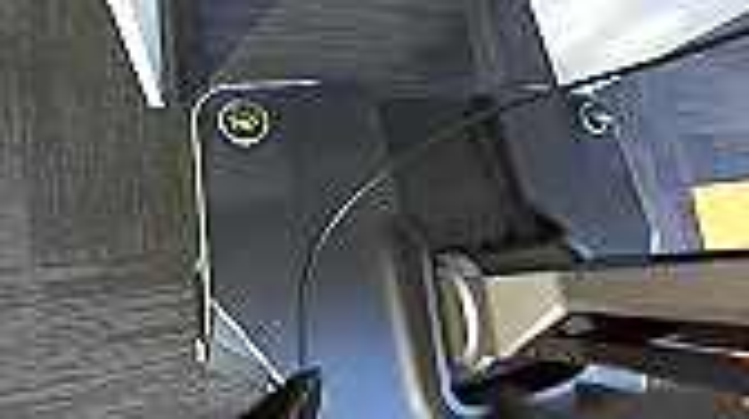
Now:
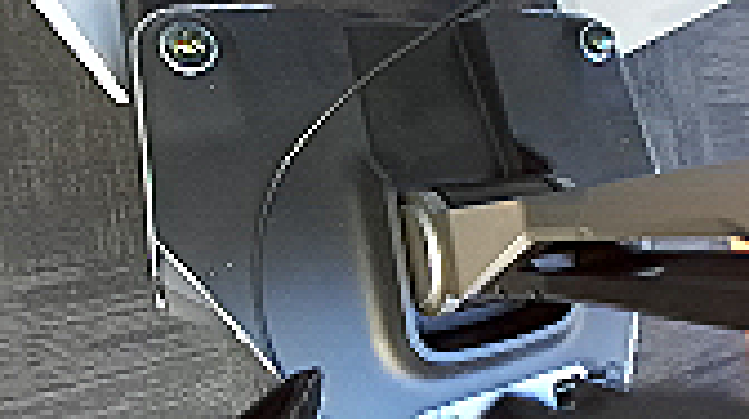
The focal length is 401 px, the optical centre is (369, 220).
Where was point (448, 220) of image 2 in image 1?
[484, 286]
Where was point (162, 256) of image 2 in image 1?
[215, 313]
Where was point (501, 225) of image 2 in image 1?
[537, 294]
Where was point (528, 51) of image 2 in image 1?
[536, 124]
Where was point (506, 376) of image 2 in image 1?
out of view
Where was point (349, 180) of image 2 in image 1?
[385, 242]
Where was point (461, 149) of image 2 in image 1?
[480, 212]
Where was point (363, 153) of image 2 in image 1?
[395, 217]
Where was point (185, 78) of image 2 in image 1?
[240, 149]
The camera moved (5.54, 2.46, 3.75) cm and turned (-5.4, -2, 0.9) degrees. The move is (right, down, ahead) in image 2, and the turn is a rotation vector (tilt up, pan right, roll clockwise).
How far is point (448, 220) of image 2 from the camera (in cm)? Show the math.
Same point in image 1: (484, 286)
Lens distortion: small
Corrected for the turn = (484, 286) rotated by (5.4, 2, -0.9) degrees = (499, 246)
Shift in x = 499 − 448 = 51 px
Pixels from centre = 499 − 369 = 130 px
Depth = (focal length × move right − pixels from centre × move ahead) ÷ shift = (401 × 5.54 − 130 × 3.75) ÷ 51 = (2221.54 − 487.5) ÷ 51 = 1734.04 ÷ 51 = 34.0 cm
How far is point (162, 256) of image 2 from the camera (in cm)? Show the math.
Same point in image 1: (215, 313)
Lens distortion: small
Corrected for the turn = (215, 313) rotated by (5.4, 2, -0.9) degrees = (234, 275)
Shift in x = 234 − 162 = 72 px
Pixels from centre = 234 − 369 = -135 px
Depth = (focal length × move right − pixels from centre × move ahead) ÷ shift = (401 × 5.54 − (-135) × 3.75) ÷ 72 = (2221.54 − (-506.25)) ÷ 72 = 2727.79 ÷ 72 = 37.9 cm
